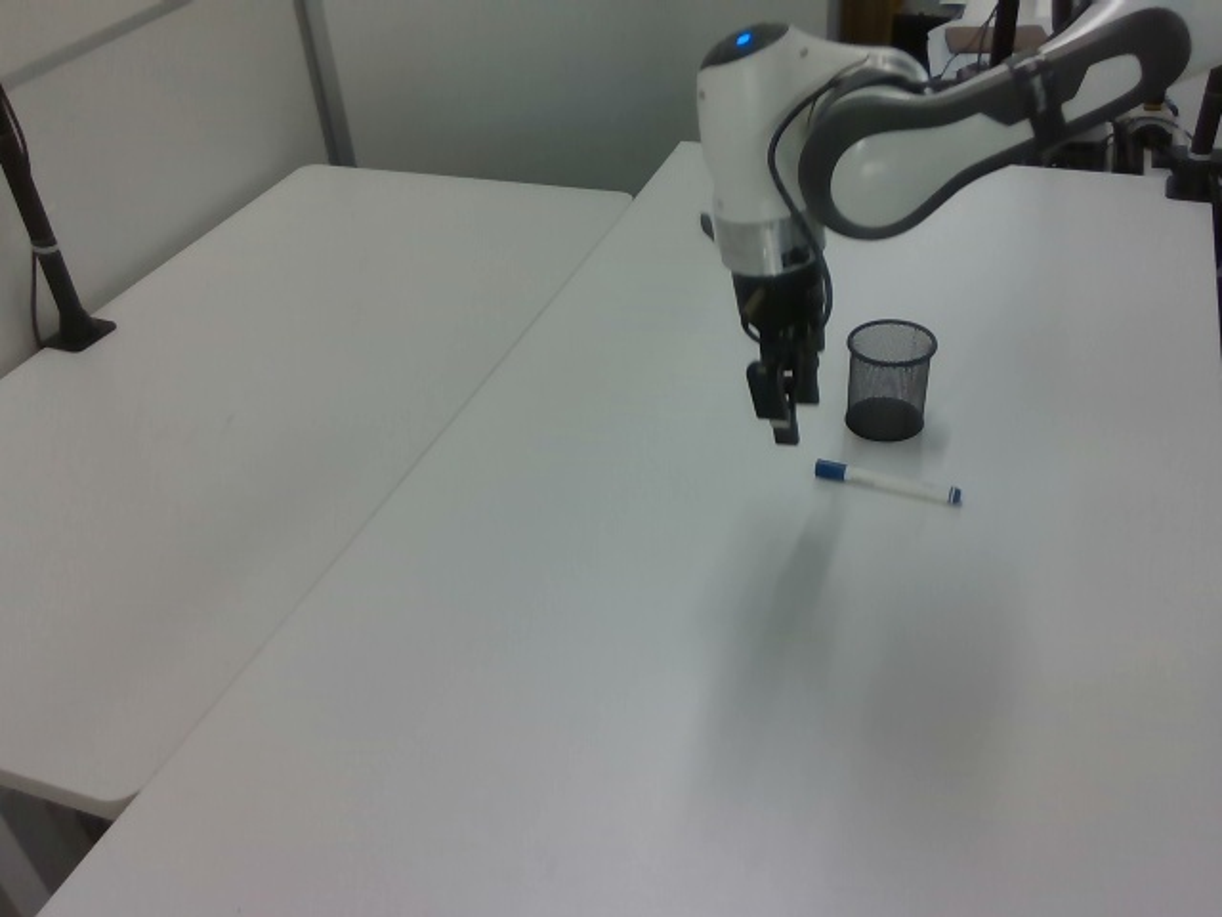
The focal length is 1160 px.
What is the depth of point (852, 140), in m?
0.778
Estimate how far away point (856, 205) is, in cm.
79.4
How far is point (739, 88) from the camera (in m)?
0.847
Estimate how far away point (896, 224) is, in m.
0.807
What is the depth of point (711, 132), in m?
0.880
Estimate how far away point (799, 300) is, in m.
0.954
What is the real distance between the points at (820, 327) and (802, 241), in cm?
15.4
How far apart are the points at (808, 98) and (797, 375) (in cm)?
23.7
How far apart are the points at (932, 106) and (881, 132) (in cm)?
3.7
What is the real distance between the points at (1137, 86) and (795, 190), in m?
0.247
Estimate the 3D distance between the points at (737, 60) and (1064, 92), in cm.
22.5
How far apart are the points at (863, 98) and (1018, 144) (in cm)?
10.7
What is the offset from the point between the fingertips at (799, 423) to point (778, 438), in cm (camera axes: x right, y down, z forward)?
-2.4, 1.5, -3.6
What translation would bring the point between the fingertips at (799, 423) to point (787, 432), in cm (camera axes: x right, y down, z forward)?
-1.7, 1.0, -4.4
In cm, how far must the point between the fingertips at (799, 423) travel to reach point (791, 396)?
6.9
